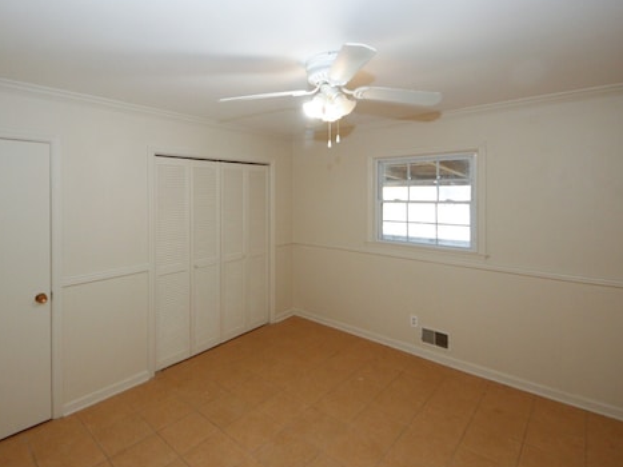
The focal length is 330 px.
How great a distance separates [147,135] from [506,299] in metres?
3.54

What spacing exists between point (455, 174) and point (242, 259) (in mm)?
2502

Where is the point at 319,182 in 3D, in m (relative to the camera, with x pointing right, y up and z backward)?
(0.08, 0.68, -4.31)

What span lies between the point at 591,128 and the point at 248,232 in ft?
10.8

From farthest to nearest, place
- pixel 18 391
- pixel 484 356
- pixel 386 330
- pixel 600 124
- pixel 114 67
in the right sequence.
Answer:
1. pixel 386 330
2. pixel 484 356
3. pixel 600 124
4. pixel 18 391
5. pixel 114 67

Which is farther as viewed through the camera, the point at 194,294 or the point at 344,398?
the point at 194,294

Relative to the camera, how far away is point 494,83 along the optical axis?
8.12 feet

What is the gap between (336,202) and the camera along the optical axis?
13.7ft

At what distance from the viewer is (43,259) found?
7.58 ft

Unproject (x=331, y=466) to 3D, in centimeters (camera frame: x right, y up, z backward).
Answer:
(11, -146, -220)

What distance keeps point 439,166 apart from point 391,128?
0.65 m

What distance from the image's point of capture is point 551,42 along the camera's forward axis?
182cm

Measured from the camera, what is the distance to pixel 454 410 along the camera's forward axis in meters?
2.83

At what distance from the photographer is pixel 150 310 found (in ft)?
9.94

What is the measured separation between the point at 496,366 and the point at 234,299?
2717 millimetres

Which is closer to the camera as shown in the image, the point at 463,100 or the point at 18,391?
the point at 18,391

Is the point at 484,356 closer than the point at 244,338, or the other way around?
the point at 484,356

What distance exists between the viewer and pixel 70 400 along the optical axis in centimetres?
254

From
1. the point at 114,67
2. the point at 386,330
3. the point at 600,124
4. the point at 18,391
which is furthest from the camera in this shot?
the point at 386,330

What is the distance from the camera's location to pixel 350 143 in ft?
13.1

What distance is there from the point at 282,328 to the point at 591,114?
3.65 m

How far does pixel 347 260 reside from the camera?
13.7ft

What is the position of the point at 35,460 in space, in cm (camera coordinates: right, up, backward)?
(-179, -146, -207)
